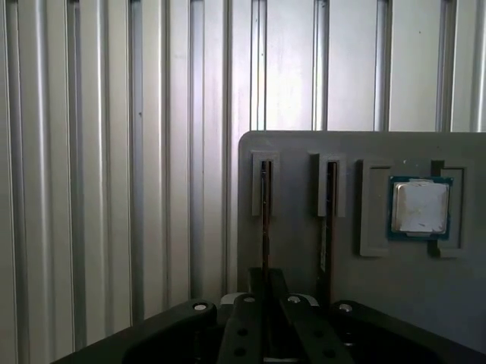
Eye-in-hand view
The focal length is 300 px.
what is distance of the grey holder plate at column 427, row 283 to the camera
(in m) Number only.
0.187

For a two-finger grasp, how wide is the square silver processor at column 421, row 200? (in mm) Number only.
32

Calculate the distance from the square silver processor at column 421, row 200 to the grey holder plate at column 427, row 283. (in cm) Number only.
5.7

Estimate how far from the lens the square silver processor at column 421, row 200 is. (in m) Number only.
0.172

